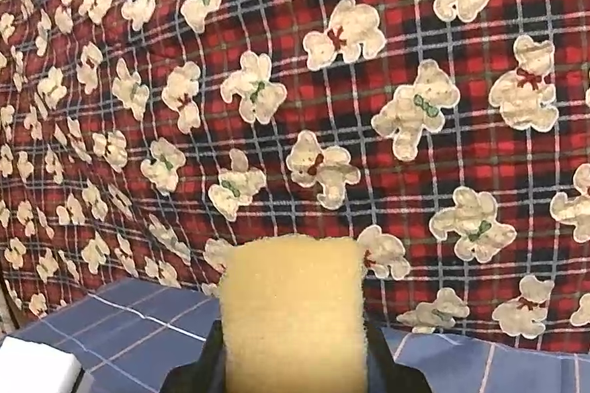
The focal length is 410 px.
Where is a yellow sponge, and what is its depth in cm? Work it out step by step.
Position in the image: (289, 292)
Opposite edges: (225, 348), (365, 344)
Apparent span = √((365 − 225)² + (348 − 344)²) = 140 px
Actual span ≈ 3.7 cm
Depth = focal length × actual span / apparent span = 410 × 3.7 / 140 = 10.8 cm
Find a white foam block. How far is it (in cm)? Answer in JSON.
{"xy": [27, 374], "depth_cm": 17.3}
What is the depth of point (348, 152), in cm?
36.2
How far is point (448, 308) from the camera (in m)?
0.380
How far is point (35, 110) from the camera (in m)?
0.675
